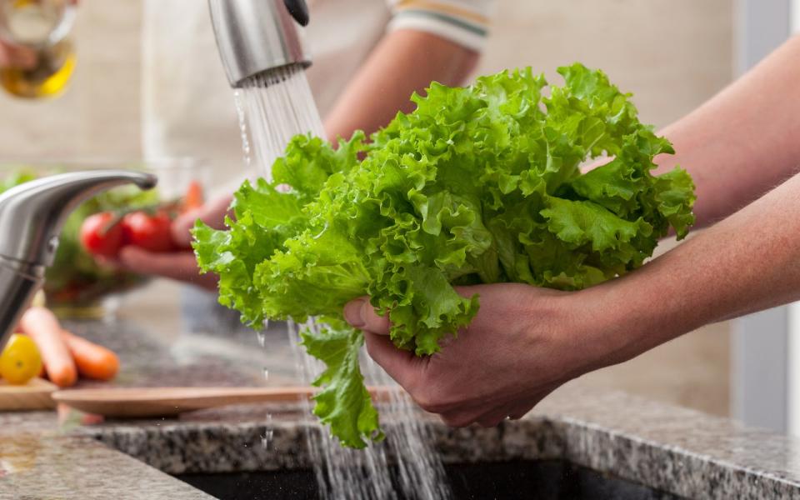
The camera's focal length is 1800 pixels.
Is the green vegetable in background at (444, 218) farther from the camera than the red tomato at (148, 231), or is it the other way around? the red tomato
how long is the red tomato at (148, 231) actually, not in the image around 6 cm
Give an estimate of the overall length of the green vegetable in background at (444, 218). around 30 cm
